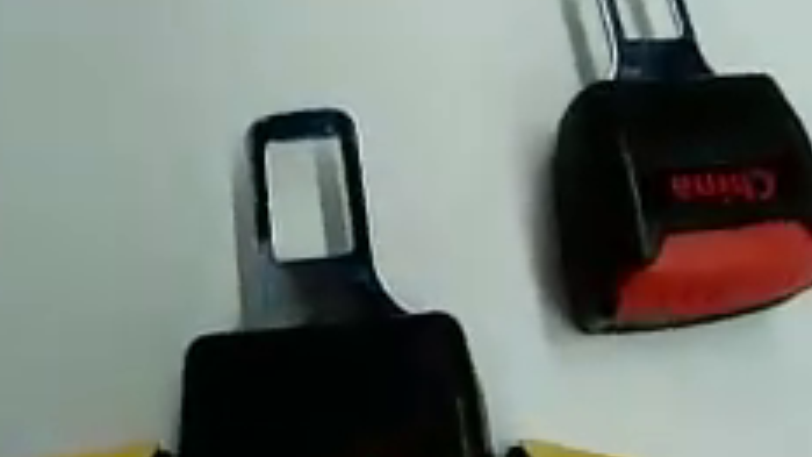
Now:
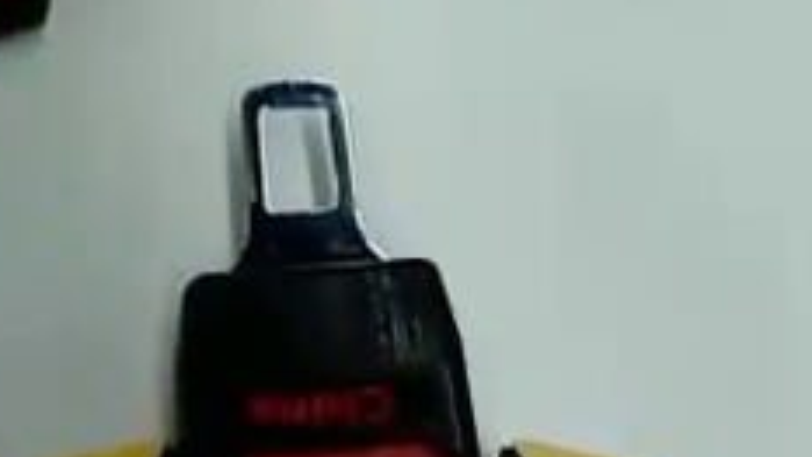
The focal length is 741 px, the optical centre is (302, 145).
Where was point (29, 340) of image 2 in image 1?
[381, 149]
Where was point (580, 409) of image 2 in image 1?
out of view
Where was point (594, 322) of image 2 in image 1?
out of view
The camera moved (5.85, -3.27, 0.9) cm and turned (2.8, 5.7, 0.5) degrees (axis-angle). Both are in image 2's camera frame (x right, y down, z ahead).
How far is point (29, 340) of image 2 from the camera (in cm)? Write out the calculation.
Match in image 1: (381, 149)
Lens distortion: too large to triangulate
Depth ≈ 14.5 cm
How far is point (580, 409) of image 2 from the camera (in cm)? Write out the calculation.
Match in image 1: out of view, so can't triangulate
Depth ≈ 14.5 cm
